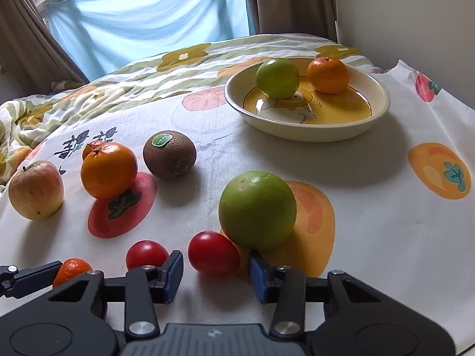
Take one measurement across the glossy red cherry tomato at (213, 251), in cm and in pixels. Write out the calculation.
Actual span ≈ 3.0 cm
Opposite edges: (213, 231), (213, 277)
Span in the image = 277 - 231 = 46 px
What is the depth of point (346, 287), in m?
0.079
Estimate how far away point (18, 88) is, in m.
1.207
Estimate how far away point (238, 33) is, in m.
1.362
